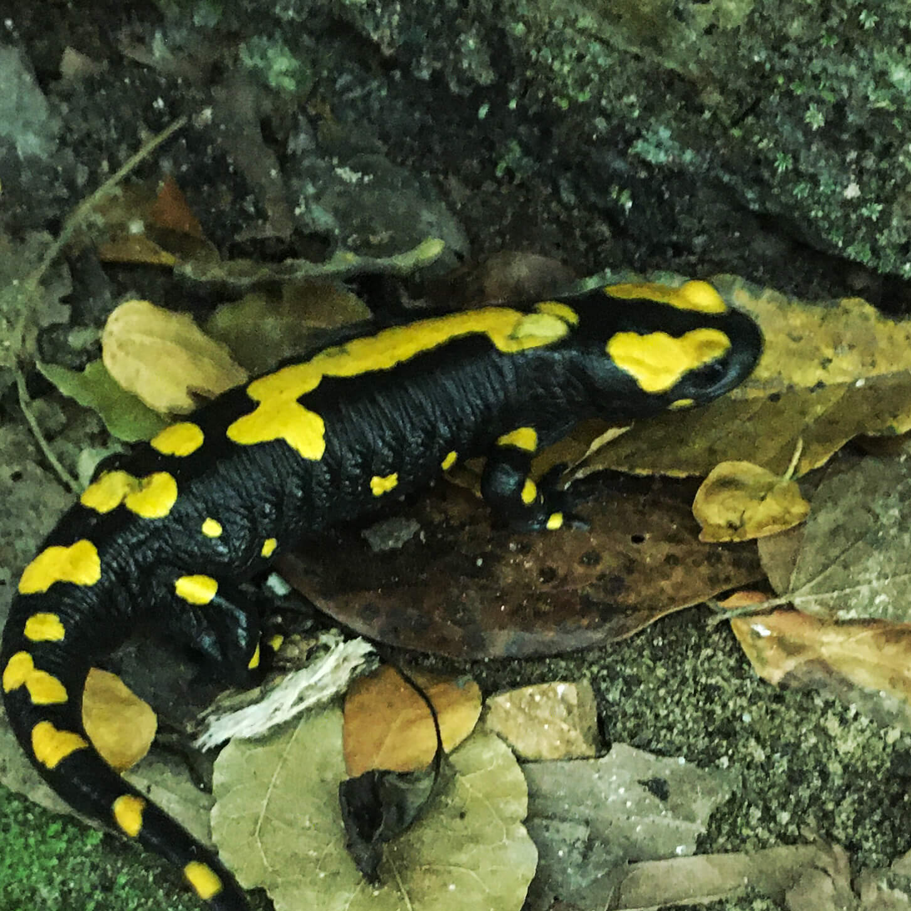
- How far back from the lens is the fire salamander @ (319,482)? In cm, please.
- About 24.5 centimeters.
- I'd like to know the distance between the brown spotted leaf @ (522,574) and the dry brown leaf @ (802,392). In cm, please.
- About 6.2 centimeters.
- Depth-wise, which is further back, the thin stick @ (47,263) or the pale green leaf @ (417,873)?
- The thin stick.
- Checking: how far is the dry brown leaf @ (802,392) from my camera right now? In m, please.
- About 0.239 meters.
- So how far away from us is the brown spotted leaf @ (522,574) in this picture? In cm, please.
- About 23.7 centimeters.
